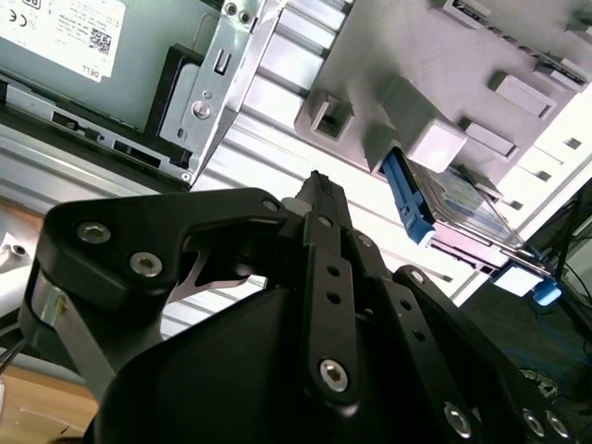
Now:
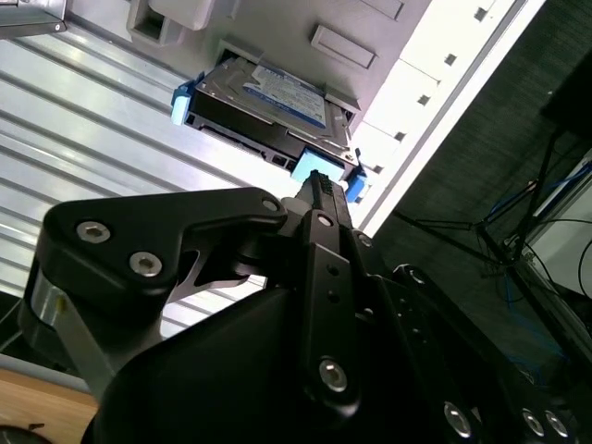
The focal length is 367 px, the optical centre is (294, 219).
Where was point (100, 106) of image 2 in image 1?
[251, 179]
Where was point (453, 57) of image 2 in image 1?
[578, 142]
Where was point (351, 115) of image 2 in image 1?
[495, 199]
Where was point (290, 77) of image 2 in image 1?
hidden
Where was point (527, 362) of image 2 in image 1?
[551, 369]
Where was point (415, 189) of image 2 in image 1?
hidden
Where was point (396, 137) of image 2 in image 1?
[512, 205]
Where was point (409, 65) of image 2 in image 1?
[540, 150]
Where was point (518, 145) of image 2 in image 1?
hidden
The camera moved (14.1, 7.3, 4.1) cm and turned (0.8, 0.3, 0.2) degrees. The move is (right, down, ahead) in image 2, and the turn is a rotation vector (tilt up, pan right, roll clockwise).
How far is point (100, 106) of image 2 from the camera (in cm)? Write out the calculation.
Match in image 1: (251, 179)
Lens distortion: small
Without the rotation = (251, 179) rotated by (-0.8, -0.3, -0.2) degrees = (249, 184)
Parallax in x = 249 - 100 = 149 px
Pixels from centre = 249 - 294 = -45 px
Depth = (focal length * move right - pixels from centre * move ahead) / parallax = (367 * 14.1 - (-45) * 4.1) / 149 = (5174.7 - (-184.5)) / 149 = 5359.2 / 149 = 36.0 cm
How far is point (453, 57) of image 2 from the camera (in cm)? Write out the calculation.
Match in image 1: (578, 142)
Lens distortion: small
Without the rotation = (578, 142) rotated by (-0.8, -0.3, -0.2) degrees = (574, 147)
Parallax in x = 574 - 453 = 121 px
Pixels from centre = 574 - 294 = 280 px
Depth = (focal length * move right - pixels from centre * move ahead) / parallax = (367 * 14.1 - 280 * 4.1) / 121 = (5174.7 - 1148) / 121 = 4026.7 / 121 = 33.3 cm
